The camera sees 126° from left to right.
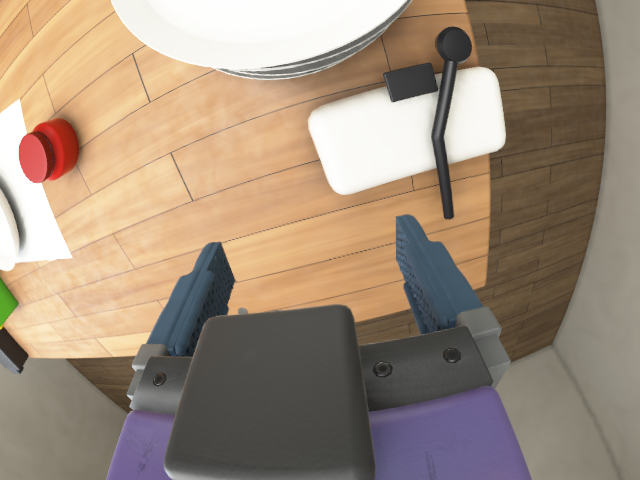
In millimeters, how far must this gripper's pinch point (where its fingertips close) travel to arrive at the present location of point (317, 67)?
188

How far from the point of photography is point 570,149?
41.83 inches

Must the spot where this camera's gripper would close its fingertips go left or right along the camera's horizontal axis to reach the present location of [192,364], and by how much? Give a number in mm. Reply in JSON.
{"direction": "left", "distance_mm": 18}

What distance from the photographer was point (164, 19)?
0.153 metres

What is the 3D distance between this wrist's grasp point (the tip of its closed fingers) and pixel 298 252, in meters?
0.296

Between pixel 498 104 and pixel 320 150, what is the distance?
0.240 meters

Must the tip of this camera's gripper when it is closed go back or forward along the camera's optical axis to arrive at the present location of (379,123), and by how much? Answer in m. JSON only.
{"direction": "forward", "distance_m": 0.152}

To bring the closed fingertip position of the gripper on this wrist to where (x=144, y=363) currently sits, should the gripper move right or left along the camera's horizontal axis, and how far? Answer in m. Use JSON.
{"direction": "left", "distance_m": 0.055}

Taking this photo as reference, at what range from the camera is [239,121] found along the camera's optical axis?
0.345m

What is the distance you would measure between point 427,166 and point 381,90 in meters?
0.110

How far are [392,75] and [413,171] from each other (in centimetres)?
12.2

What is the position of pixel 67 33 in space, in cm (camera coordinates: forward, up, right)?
(23.8, 31.5, -38.5)

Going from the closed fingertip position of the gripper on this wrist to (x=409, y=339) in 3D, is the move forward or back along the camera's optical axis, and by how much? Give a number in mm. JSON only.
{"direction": "back", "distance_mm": 88}

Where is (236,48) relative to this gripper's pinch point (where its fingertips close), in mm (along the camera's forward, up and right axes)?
(11, 141, -54)

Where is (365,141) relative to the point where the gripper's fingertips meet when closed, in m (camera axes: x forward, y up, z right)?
(0.163, 0.120, 0.058)

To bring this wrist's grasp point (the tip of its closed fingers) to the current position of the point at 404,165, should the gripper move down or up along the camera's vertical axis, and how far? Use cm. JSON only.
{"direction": "up", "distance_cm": 9.7}

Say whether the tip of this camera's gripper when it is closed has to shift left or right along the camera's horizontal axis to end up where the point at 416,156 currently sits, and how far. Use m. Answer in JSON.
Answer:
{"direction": "right", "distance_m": 0.123}

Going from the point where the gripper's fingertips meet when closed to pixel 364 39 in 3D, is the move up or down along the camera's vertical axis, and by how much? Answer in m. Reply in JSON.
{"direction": "up", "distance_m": 0.157}

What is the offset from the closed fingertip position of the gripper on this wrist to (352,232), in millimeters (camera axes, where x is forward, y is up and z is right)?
(278, 17, 55)

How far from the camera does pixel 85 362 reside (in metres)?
1.946
